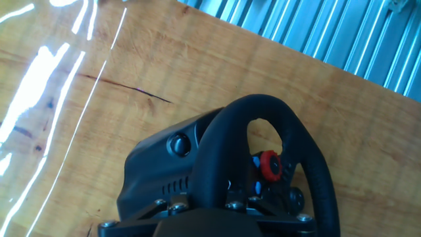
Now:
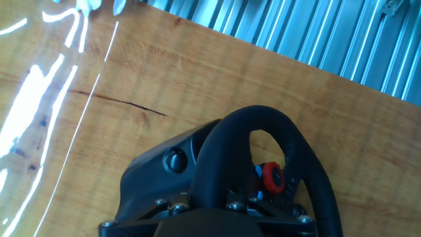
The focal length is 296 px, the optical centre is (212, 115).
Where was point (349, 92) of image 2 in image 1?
[352, 86]
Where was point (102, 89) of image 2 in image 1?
[109, 74]
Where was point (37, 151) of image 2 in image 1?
[44, 133]
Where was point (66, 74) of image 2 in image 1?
[74, 58]
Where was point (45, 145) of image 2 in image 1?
[52, 127]
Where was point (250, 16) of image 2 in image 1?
[258, 8]
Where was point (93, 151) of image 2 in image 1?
[98, 135]
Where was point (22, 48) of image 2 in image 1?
[31, 30]
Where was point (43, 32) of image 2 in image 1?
[52, 15]
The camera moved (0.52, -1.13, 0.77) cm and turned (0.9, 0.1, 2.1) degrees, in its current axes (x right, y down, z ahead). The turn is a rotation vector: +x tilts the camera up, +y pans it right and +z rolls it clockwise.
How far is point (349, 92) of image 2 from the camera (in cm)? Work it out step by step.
In image 1: (352, 86)
Lens distortion: small
Without the rotation = (352, 86) rotated by (-0.9, -0.1, -2.1) degrees = (350, 86)
Parallax in y = 86 - 92 = -6 px, too small to triangulate
Estimated depth ~ 51.6 cm
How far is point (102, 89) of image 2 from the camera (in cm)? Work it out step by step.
In image 1: (109, 74)
Lens distortion: small
Without the rotation = (109, 74) rotated by (-0.9, -0.1, -2.1) degrees = (107, 83)
Parallax in y = 83 - 89 = -6 px, too small to triangulate
Estimated depth ~ 48.9 cm
